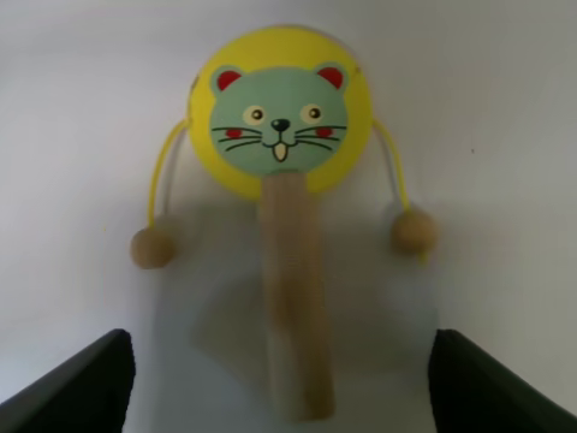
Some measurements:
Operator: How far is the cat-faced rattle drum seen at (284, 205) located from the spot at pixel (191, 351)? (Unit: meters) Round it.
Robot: 0.05 meters
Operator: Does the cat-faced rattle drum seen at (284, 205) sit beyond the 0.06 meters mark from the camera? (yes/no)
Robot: Yes
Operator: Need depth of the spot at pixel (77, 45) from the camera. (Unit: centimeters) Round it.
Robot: 13 centimeters
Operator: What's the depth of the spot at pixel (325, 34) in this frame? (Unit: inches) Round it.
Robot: 5 inches
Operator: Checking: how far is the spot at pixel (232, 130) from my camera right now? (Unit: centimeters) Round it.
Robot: 11 centimeters
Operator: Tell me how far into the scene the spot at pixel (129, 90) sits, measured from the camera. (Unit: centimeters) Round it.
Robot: 13 centimeters
